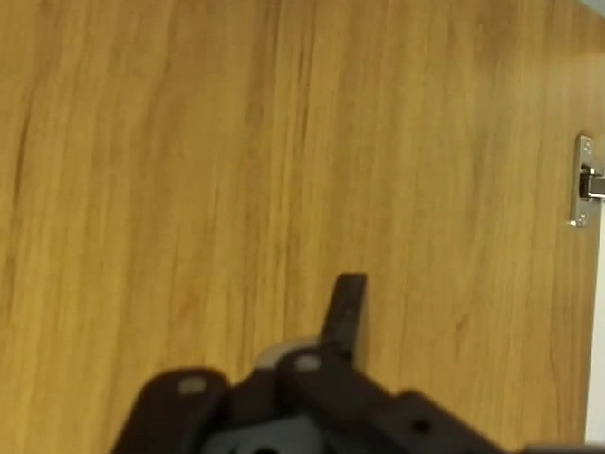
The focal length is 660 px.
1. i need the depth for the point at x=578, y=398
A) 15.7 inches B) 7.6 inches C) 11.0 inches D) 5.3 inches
A) 15.7 inches
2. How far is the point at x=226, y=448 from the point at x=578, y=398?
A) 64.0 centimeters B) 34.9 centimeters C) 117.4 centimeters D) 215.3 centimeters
B) 34.9 centimeters
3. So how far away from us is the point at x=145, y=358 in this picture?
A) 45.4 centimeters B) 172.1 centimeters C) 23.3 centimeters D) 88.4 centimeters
C) 23.3 centimeters
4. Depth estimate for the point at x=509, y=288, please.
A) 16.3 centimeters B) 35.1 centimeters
B) 35.1 centimeters
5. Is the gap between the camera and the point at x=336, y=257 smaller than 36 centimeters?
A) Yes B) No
A) Yes
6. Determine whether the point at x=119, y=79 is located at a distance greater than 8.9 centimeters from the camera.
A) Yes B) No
A) Yes
